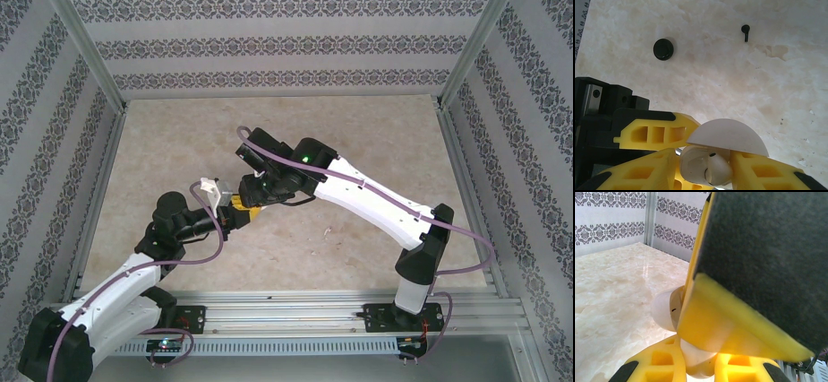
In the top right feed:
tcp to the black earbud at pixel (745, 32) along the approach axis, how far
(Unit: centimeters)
roughly 26.1 cm
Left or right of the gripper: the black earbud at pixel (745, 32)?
right
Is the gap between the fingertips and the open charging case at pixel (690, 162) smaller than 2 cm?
yes
